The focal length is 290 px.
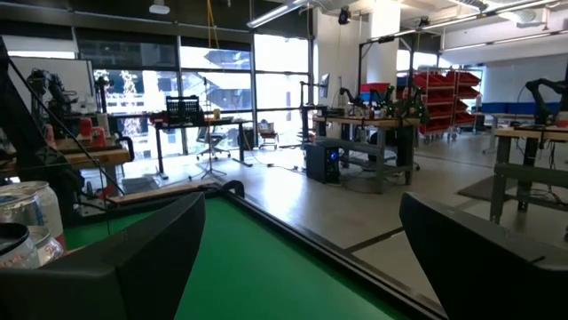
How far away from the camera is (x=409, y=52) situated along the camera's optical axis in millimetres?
4798

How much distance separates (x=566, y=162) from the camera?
10.160 ft

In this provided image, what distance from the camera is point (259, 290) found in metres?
0.397

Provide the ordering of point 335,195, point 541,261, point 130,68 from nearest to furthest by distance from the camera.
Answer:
1. point 541,261
2. point 335,195
3. point 130,68

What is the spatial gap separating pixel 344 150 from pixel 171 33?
123.19 inches

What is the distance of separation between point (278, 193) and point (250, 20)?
3185 mm

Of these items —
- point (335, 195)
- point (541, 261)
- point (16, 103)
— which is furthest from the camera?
point (335, 195)

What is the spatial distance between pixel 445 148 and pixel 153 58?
197.83 inches

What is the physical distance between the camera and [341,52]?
4738mm

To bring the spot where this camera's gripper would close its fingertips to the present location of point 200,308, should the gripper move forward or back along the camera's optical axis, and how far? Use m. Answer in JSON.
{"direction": "forward", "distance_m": 0.256}

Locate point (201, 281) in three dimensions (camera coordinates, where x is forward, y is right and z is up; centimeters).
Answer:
(41.8, -12.0, -17.6)

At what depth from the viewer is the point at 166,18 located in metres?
4.283

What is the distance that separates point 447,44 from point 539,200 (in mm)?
3981

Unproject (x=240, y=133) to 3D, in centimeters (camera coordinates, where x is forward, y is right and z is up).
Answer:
(440.7, -64.4, 40.8)

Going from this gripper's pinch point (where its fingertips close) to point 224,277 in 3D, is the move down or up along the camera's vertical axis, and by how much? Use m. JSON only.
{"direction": "down", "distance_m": 0.155}

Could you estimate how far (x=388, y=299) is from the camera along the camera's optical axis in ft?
1.206

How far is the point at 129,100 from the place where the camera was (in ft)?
13.752

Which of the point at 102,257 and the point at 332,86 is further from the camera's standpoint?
the point at 332,86

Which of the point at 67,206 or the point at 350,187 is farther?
the point at 350,187

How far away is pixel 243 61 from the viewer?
190.28 inches

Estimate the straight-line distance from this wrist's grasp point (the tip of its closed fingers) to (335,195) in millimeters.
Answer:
2998

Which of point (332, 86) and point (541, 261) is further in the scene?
point (332, 86)

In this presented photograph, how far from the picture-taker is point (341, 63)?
15.622 ft

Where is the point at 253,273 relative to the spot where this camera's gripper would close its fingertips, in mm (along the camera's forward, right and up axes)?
(327, -56, -152)

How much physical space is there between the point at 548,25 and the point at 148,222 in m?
6.749

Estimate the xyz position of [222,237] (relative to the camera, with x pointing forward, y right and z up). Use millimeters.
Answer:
(551, -116, -147)

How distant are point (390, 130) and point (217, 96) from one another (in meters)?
2.801
